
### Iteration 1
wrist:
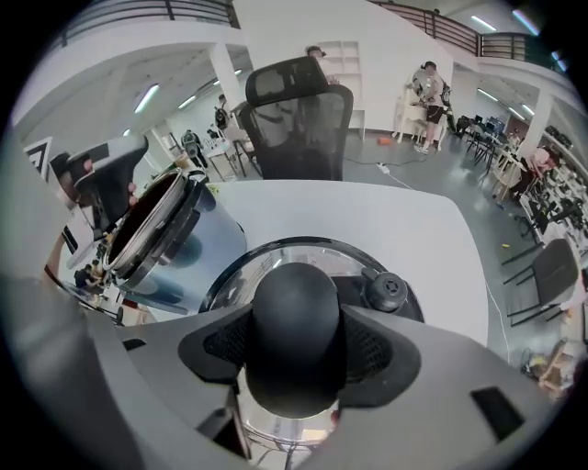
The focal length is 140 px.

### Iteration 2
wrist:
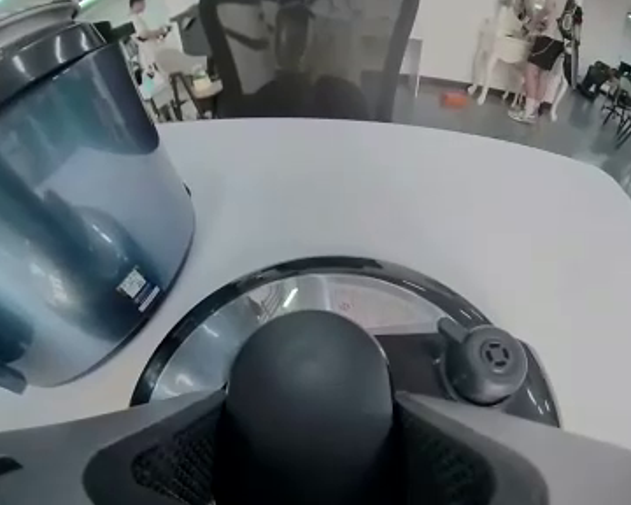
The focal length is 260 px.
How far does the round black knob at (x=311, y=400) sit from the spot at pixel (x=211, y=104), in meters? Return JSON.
{"result_m": 2.506}
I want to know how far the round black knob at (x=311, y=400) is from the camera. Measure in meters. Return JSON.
{"result_m": 0.088}
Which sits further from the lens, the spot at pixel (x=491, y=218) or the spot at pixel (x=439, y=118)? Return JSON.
{"result": "spot at pixel (x=439, y=118)"}
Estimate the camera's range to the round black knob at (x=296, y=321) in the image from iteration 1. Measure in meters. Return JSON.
{"result_m": 0.085}
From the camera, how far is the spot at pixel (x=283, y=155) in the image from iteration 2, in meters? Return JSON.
{"result_m": 0.321}
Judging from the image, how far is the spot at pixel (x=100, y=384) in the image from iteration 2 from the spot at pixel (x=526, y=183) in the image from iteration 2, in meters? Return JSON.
{"result_m": 0.457}
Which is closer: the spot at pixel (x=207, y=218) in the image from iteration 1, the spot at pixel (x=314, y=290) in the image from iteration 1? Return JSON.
{"result": "spot at pixel (x=314, y=290) in the image from iteration 1"}
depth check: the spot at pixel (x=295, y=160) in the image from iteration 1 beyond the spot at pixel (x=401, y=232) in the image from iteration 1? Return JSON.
{"result": true}
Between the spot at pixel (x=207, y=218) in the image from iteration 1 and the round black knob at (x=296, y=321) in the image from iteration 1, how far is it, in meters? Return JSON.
{"result_m": 0.188}
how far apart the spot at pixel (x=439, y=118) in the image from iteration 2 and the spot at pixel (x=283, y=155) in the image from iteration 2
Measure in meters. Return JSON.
{"result_m": 2.437}
